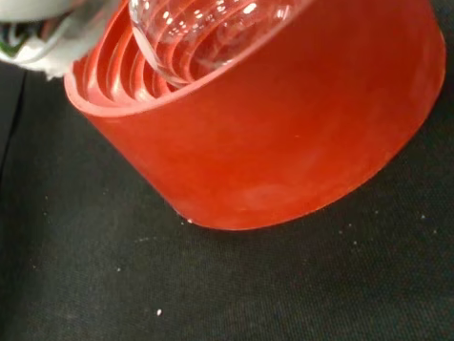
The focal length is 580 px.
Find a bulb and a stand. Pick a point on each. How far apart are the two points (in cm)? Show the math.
Bulb: at (211, 30), depth: about 15.3 cm
Stand: at (273, 129), depth: about 13.1 cm
Difference in the image plane: about 3.2 cm
Depth difference = 15.3 - 13.1 = 2.2 cm
Distance = sqrt(difference in the image plane^2 + depth difference^2) = sqrt(3.2^2 + 2.2^2) = 3.9 cm
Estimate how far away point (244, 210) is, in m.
0.15
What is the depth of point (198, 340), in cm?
14.7
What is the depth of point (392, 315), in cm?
12.1
